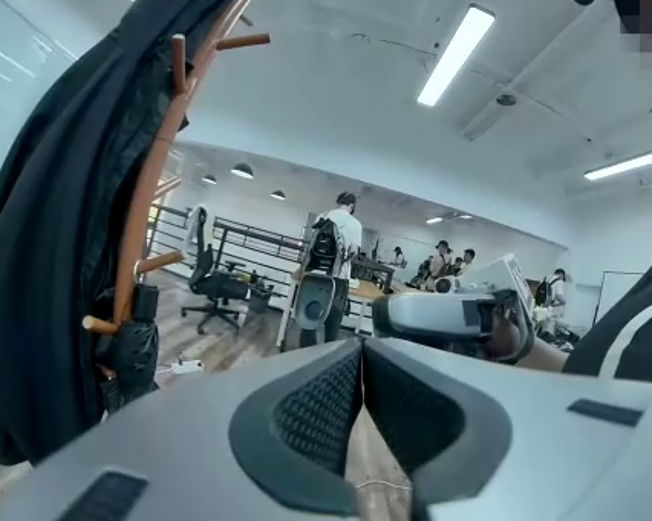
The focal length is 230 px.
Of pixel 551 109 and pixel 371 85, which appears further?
pixel 371 85

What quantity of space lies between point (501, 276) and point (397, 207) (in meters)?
4.532

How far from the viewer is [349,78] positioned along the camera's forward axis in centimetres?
268.8

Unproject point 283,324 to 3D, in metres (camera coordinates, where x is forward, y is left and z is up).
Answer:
(2.369, 0.432, -0.652)

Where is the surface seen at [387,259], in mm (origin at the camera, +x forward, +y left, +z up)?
(4580, -1252, 0)

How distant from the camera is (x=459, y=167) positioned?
3178 mm

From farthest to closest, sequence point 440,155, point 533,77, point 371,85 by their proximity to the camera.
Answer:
point 440,155 > point 371,85 > point 533,77

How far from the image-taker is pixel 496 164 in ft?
10.138

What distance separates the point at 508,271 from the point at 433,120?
3.962 metres

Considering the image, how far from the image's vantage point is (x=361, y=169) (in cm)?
333.1

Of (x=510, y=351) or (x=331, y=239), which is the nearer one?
(x=510, y=351)

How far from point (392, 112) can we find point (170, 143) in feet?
12.297

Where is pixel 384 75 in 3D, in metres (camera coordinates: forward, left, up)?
(2.449, -0.744, 2.480)

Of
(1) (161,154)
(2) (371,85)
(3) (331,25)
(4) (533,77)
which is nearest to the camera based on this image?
(1) (161,154)

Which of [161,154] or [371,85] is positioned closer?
[161,154]

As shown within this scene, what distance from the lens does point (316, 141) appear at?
3313 millimetres

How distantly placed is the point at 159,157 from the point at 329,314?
1896 mm

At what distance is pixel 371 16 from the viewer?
5.483 ft

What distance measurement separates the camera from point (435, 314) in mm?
147

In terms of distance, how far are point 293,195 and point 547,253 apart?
18.728 feet

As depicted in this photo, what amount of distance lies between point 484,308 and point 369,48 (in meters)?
3.263

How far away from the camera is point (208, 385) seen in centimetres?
7.3

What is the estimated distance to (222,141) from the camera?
11.110 ft
